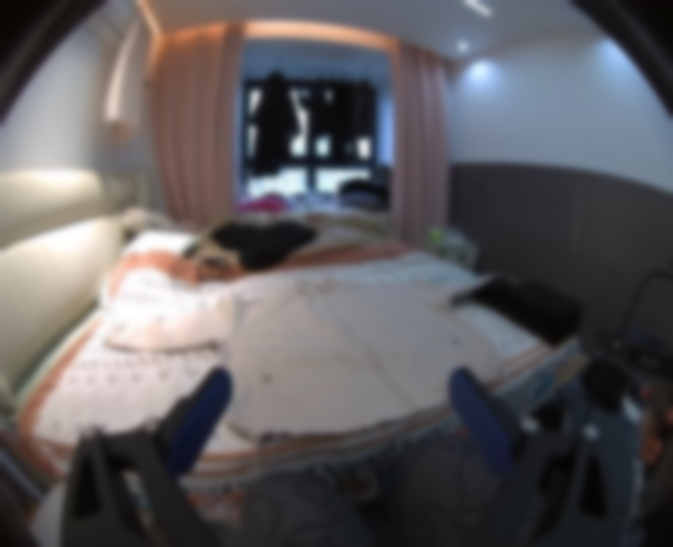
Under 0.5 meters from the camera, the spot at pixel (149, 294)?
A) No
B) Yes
A
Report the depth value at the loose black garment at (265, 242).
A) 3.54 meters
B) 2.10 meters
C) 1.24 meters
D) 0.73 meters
C
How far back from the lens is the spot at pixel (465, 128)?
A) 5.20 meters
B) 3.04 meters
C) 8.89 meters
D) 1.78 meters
D
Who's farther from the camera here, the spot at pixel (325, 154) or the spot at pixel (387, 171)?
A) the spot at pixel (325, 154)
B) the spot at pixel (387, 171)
A
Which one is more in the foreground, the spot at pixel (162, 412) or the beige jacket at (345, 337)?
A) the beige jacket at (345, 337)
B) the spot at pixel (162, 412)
B
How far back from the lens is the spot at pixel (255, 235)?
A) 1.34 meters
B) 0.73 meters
A
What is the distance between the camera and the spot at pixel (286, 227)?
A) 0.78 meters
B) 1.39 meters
B
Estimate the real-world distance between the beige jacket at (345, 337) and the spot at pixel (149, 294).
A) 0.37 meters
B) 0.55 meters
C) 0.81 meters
C
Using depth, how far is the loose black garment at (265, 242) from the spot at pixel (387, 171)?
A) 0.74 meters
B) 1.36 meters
B
